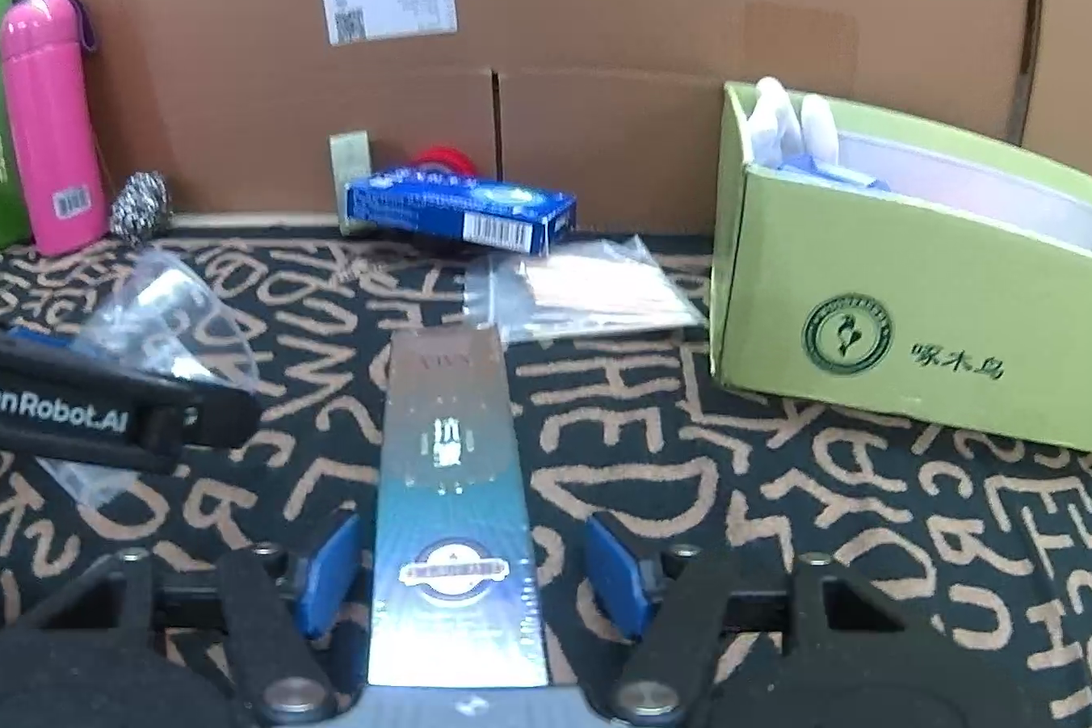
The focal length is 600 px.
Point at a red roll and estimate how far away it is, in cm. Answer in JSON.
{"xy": [445, 160], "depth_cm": 34.1}
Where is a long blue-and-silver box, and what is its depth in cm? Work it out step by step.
Location: (457, 499)
Endpoints: (377, 507), (526, 507)
Size in the image = 526 − 377 = 149 px
Real size ≈ 3.2 cm
Distance from the camera = focal length × real size / size in the image = 600 × 3.2 / 149 = 12.9 cm
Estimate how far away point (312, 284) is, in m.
0.29
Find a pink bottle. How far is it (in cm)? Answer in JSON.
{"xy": [49, 119], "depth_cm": 31.3}
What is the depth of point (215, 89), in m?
0.34
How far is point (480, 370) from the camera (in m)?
0.17
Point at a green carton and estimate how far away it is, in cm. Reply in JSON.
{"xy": [897, 330], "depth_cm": 17.7}
